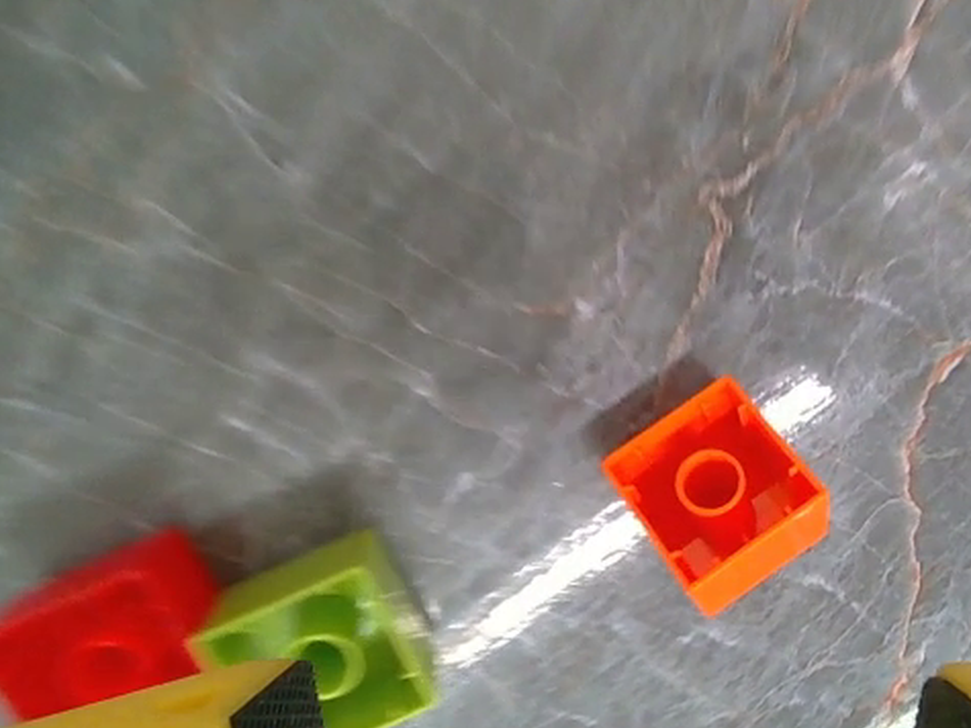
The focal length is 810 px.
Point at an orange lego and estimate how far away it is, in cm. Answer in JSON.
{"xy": [724, 495], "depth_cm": 15.5}
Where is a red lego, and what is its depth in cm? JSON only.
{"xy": [93, 634], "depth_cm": 13.6}
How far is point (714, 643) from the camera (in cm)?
18.4
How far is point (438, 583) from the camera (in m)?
0.168
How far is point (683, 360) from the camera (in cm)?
16.8
